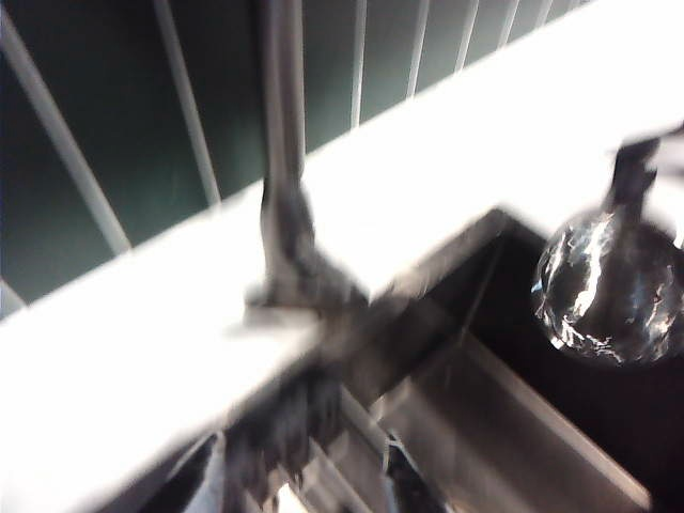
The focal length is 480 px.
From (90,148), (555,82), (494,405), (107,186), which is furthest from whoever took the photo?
(555,82)

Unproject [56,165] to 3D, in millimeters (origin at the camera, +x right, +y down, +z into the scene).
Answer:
(-170, -54, 282)

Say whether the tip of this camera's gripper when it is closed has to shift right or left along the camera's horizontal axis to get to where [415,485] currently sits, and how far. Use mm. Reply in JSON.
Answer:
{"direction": "right", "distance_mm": 20}

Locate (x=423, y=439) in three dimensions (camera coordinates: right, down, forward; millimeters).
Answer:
(81, 204, 546)

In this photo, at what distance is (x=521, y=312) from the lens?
53.0 centimetres

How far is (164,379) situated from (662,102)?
649 millimetres

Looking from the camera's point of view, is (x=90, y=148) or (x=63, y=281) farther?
(x=63, y=281)

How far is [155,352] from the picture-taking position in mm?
377

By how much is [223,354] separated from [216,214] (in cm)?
11.4

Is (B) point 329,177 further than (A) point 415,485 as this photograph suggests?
Yes

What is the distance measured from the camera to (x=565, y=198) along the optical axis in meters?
0.50

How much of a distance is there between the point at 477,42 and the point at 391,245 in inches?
9.65

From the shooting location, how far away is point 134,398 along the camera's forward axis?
355mm

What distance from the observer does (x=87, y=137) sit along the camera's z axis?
0.28 metres

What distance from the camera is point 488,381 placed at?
589 millimetres

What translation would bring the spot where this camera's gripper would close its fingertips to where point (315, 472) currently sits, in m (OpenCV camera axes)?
(-0.019, 0.137, 0.301)

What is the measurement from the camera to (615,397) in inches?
19.34

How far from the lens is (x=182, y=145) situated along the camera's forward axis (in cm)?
33.6

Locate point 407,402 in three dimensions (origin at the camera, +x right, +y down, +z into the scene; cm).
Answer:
(6.6, 17.0, 57.0)

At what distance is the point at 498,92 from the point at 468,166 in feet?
0.47

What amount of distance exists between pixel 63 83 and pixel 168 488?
0.25 metres

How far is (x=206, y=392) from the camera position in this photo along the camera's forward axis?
360mm

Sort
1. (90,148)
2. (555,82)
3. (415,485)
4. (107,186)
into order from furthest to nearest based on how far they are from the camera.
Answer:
(555,82) → (107,186) → (90,148) → (415,485)

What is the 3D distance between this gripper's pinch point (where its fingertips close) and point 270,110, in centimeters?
20.3

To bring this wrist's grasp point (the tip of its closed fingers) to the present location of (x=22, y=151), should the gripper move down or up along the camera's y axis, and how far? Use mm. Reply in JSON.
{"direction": "up", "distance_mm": 96}

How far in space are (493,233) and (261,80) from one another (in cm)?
29.7

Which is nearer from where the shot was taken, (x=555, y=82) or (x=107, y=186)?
(x=107, y=186)
